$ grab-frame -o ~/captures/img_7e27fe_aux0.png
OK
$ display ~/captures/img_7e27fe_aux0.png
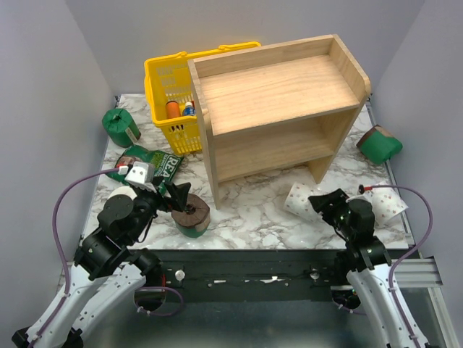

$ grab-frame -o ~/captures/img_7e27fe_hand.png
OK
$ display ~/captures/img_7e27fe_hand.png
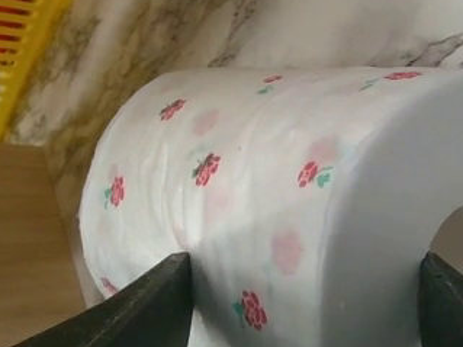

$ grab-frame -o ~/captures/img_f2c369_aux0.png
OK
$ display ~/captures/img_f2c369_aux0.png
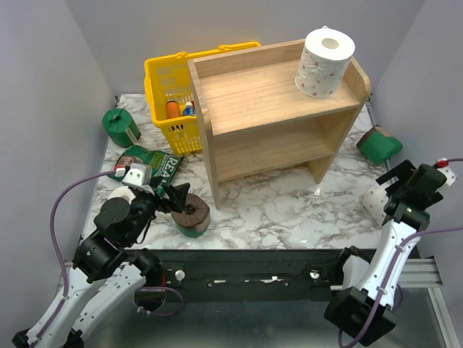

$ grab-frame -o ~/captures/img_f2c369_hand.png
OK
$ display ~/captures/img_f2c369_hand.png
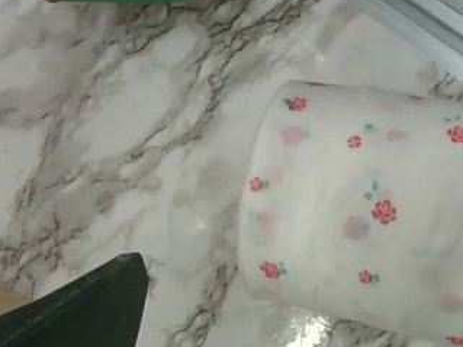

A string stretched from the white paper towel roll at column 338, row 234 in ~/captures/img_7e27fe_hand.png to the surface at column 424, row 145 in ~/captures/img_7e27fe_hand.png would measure 29 mm.
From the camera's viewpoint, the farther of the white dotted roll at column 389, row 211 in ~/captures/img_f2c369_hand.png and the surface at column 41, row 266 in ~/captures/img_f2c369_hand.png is the surface at column 41, row 266 in ~/captures/img_f2c369_hand.png.
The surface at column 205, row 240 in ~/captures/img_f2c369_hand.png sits 356 mm from the camera.
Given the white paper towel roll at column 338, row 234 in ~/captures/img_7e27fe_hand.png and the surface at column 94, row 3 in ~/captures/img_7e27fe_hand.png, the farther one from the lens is the surface at column 94, row 3 in ~/captures/img_7e27fe_hand.png.
